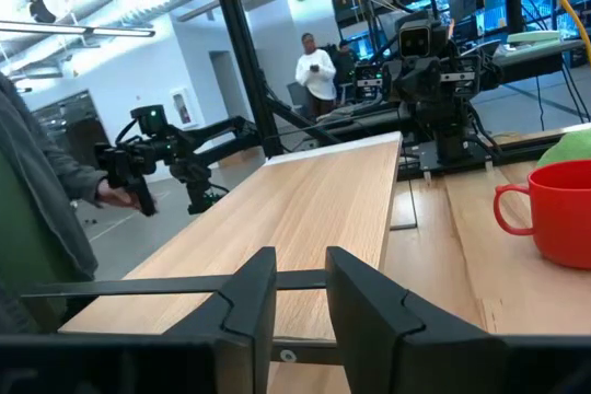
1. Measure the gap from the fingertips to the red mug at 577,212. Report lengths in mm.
about 351 mm
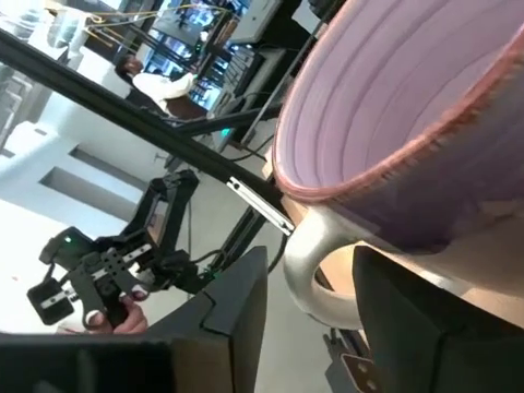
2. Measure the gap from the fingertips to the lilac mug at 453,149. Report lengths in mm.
about 59 mm
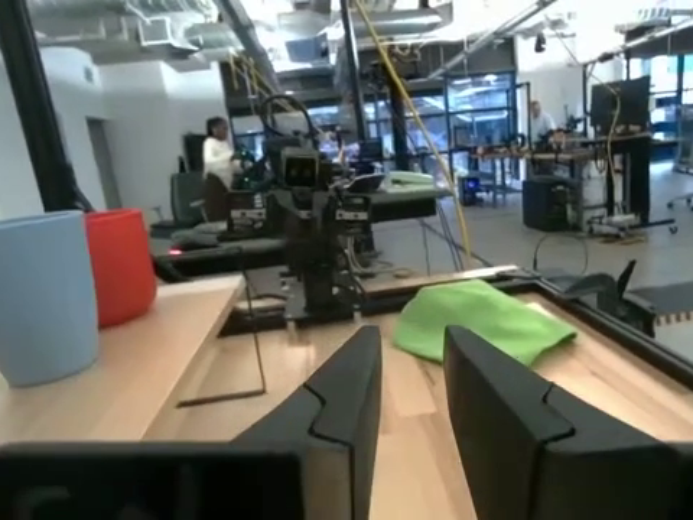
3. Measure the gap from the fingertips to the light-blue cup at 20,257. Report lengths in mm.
about 269 mm
